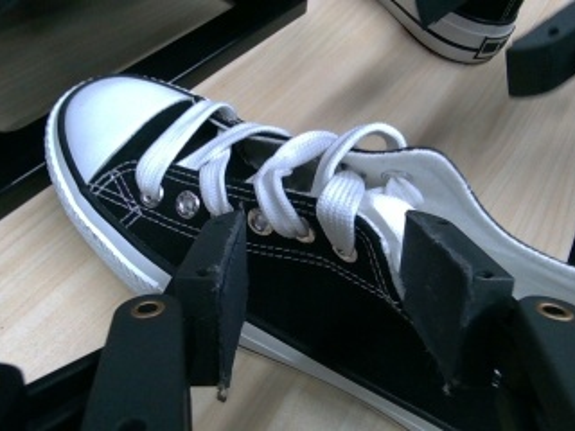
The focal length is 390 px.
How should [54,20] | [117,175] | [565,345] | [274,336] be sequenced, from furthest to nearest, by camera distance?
[54,20] → [117,175] → [274,336] → [565,345]

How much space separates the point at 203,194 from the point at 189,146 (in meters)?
0.035

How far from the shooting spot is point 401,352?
0.128m

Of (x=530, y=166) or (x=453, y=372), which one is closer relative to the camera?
(x=453, y=372)

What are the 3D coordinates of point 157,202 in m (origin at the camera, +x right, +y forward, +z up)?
(-0.049, 0.147, 0.005)

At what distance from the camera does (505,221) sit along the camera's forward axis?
8.57 inches

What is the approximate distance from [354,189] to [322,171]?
0.012 m

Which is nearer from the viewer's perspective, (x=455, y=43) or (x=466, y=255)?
(x=466, y=255)

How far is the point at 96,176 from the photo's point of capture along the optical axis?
0.157 meters

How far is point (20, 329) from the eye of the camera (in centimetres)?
16.1

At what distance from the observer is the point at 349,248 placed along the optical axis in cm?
11.0

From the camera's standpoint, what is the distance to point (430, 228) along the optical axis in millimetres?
85

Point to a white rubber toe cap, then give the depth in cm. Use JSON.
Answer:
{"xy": [117, 121], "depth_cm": 16.6}

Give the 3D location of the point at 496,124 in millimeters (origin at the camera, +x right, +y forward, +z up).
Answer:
(141, 260, 61)

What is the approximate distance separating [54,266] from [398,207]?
0.501ft

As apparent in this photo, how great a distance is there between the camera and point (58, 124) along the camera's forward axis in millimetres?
167

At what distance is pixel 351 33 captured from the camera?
29.6cm

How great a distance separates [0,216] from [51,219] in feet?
0.071
